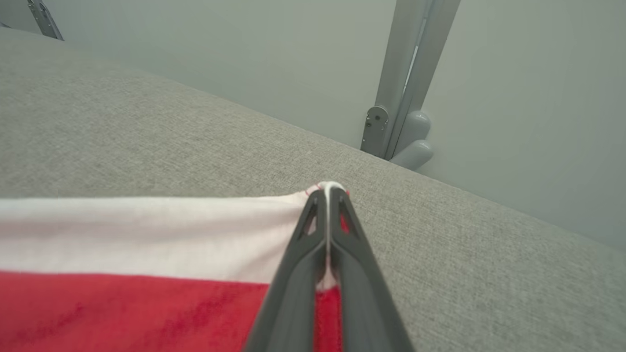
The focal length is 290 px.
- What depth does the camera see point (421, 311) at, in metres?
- 0.121 metres
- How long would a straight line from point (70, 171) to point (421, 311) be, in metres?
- 0.198 metres
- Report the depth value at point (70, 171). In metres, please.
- 0.162 metres
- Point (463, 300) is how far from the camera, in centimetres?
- 12.7 centimetres
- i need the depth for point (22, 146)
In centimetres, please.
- 17.4 centimetres
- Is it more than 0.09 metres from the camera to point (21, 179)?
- Yes
